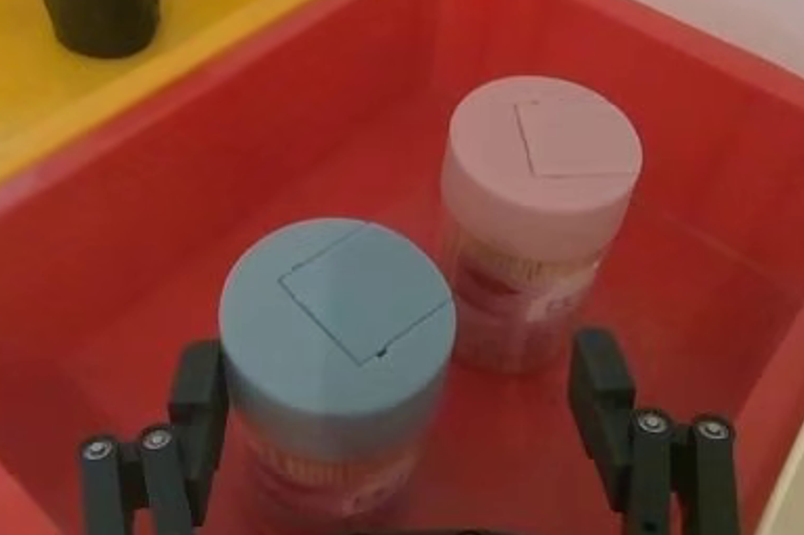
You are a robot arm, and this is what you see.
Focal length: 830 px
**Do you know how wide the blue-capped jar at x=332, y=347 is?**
~4.8 cm

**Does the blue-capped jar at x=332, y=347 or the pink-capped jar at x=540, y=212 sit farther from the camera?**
the pink-capped jar

